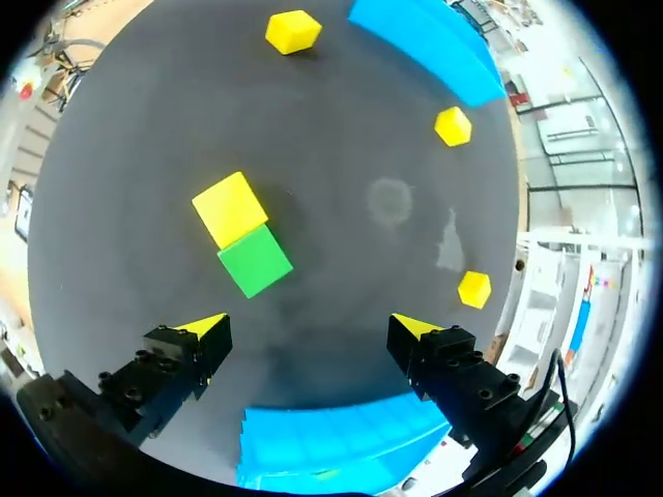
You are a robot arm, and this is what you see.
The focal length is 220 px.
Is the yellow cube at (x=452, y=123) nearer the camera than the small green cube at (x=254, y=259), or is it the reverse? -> the small green cube
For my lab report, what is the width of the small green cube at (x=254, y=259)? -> around 2.8 centimeters
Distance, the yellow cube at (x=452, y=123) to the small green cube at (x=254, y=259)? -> around 22.2 centimeters
